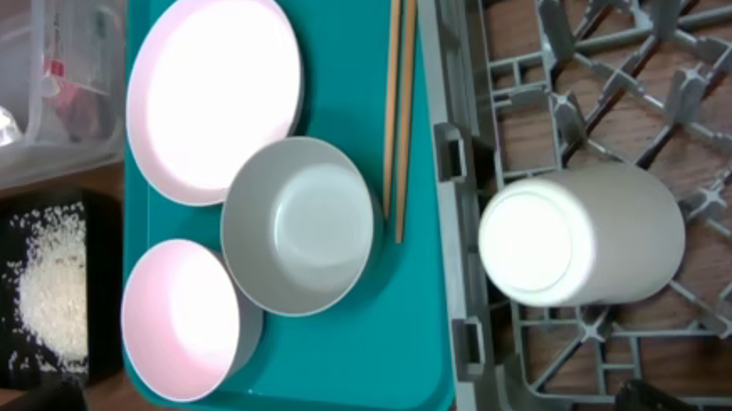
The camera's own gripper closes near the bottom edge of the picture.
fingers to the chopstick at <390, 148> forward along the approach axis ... 29.2 centimeters
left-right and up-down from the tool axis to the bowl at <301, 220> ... left: 3.6 centimeters, down: 10.8 centimeters
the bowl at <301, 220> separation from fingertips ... 31.9 centimeters
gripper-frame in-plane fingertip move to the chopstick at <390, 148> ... right: 2.9 centimeters, down: 4.9 centimeters
